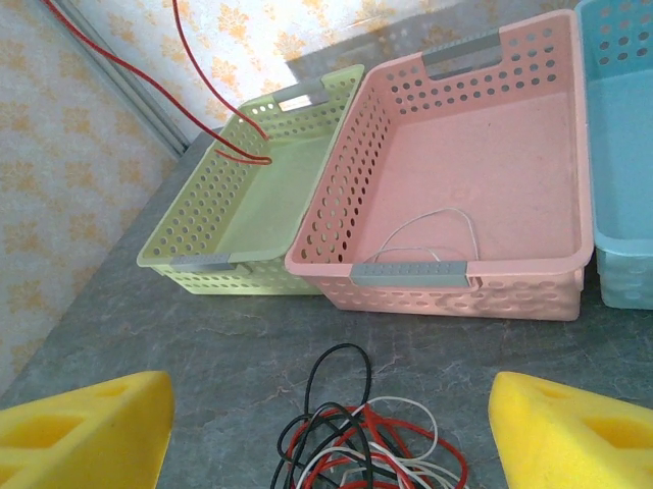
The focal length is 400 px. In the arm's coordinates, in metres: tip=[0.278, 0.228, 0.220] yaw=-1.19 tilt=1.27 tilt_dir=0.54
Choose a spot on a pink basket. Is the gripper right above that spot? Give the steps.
Pink basket: pixel (480, 163)
Spot straight below the gripper: below the image
Error right in the image ≈ 0.070 m
Error up in the image ≈ 0.298 m
Image right, in the arm's axes = (cos(yaw), sin(yaw)) = (cos(-1.19), sin(-1.19)) = (0.372, -0.928)
Image up, in the arm's axes = (-sin(yaw), cos(yaw)) = (0.928, 0.372)
Move = error right × image right + error up × image up = 0.070 × (0.372, -0.928) + 0.298 × (0.928, 0.372) = (0.303, 0.046) m
Goal = tip + move = (0.278, 0.228) + (0.303, 0.046) = (0.581, 0.274) m
Distance to move = √(0.303² + 0.046²) = 0.306 m
Lined up (within 0.02 m)? 0.306 ≥ 0.02, so no
